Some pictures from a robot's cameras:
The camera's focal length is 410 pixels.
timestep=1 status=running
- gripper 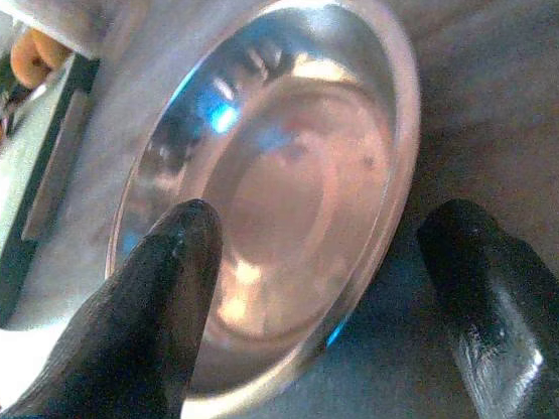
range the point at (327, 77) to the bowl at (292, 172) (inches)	1.5
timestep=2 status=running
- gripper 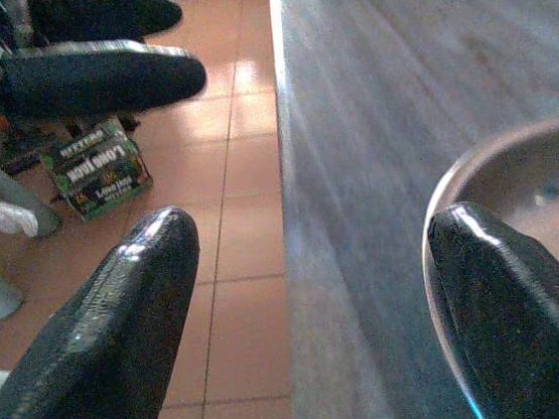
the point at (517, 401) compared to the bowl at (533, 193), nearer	point at (517, 401)
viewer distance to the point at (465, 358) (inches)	3.6
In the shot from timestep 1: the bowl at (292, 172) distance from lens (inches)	6.2
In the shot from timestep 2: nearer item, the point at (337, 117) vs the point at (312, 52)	point at (337, 117)
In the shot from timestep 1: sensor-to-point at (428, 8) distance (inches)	5.0
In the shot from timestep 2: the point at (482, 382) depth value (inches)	3.1
